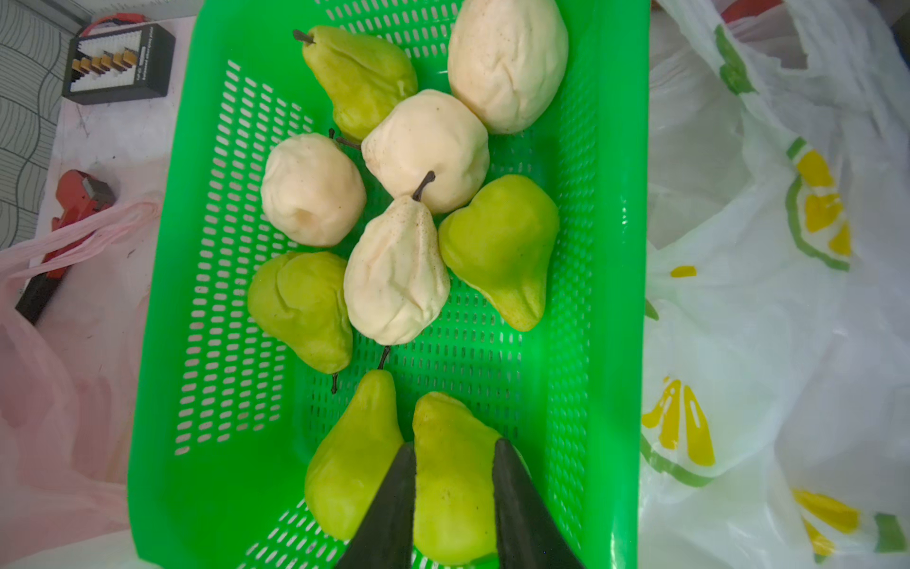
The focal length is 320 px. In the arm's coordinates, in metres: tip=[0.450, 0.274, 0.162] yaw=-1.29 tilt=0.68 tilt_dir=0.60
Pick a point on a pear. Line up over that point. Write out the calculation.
Pear: at (497, 238)
Spot straight below the gripper: (500, 391)
Error right in the image ≈ 0.007 m
Error up in the image ≈ 0.085 m
Image right, in the arm's axes = (cos(yaw), sin(yaw)) = (cos(-1.29), sin(-1.29)) = (0.277, -0.961)
Image up, in the arm's axes = (-sin(yaw), cos(yaw)) = (0.961, 0.277)
Move = error right * image right + error up * image up = 0.007 * (0.277, -0.961) + 0.085 * (0.961, 0.277) = (0.084, 0.017) m
New position = tip + move = (0.450, 0.274) + (0.084, 0.017) = (0.534, 0.291) m
Distance to move = sqrt(0.084^2 + 0.017^2) = 0.086 m
Lined up to begin with (within 0.02 m)? 0.086 >= 0.02, so no
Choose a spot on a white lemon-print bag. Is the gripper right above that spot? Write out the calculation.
White lemon-print bag: at (778, 172)
Spot straight below the gripper: (500, 391)
Error right in the image ≈ 0.143 m
Error up in the image ≈ 0.109 m
Image right, in the arm's axes = (cos(yaw), sin(yaw)) = (cos(-1.29), sin(-1.29)) = (0.277, -0.961)
Image up, in the arm's axes = (-sin(yaw), cos(yaw)) = (0.961, 0.277)
Move = error right * image right + error up * image up = 0.143 * (0.277, -0.961) + 0.109 * (0.961, 0.277) = (0.144, -0.107) m
New position = tip + move = (0.450, 0.274) + (0.144, -0.107) = (0.594, 0.167) m
Distance to move = sqrt(0.144^2 + (-0.107)^2) = 0.179 m
Lined up (within 0.02 m)? 0.179 >= 0.02, so no
